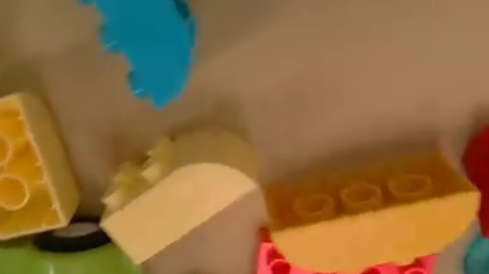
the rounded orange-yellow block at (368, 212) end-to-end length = 64 millimeters.
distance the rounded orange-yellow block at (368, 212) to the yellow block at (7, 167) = 118 millimeters.
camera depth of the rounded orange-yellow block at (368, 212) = 165 millimeters.
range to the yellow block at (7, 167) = 178 millimeters.
